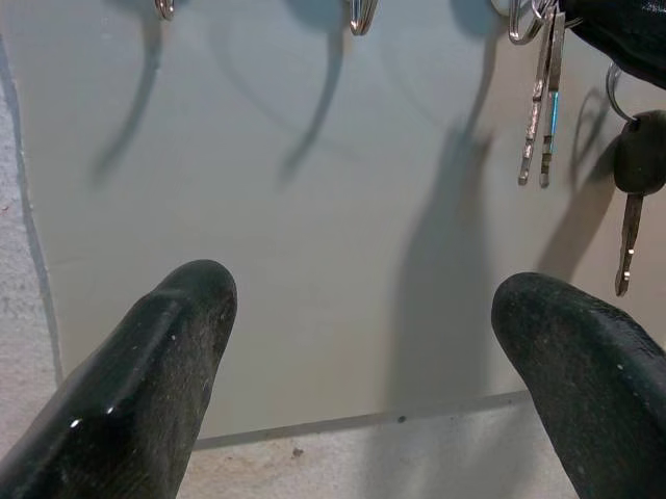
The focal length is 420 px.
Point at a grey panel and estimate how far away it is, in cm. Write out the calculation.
Location: (312, 208)
Edges: (34, 219), (620, 219)
Span in the image = 620 - 34 = 586 px
Real span ≈ 24.1 cm
Distance from the camera = focal length * real span / span in the image = 420 * 24.1 / 586 = 17.3 cm
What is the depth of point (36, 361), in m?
0.159
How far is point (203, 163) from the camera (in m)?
0.148
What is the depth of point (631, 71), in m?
0.132
